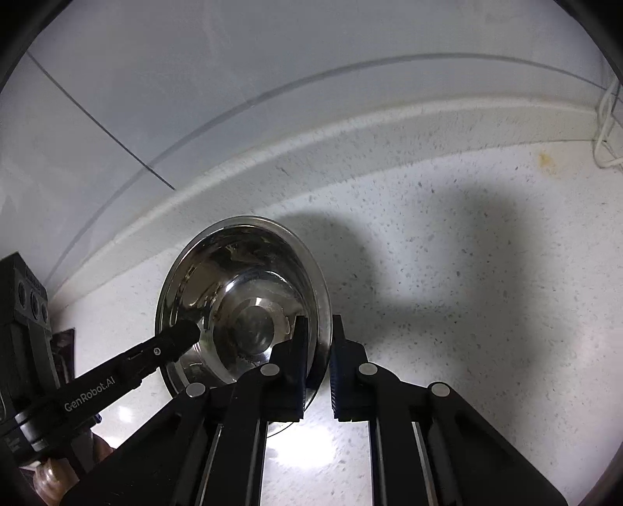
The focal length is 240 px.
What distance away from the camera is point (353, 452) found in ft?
0.336

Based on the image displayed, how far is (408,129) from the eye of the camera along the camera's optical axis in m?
0.127

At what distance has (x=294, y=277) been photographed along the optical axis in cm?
13.5

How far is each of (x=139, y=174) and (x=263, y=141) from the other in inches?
4.06

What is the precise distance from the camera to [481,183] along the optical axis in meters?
0.137

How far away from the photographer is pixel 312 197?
177mm

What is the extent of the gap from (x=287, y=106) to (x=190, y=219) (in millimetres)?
125

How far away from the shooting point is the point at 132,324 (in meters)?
0.200

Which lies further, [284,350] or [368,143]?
[368,143]

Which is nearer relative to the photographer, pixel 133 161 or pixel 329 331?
pixel 329 331

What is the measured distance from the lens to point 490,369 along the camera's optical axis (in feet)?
0.315

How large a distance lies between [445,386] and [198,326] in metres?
0.146

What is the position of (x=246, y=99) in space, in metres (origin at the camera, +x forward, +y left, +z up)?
(0.111, 0.038, 0.094)

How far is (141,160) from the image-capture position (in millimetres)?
130

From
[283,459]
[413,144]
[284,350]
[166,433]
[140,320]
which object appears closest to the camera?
[166,433]

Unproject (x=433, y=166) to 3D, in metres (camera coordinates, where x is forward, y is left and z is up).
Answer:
(0.155, -0.091, 0.073)

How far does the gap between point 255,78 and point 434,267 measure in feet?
0.491
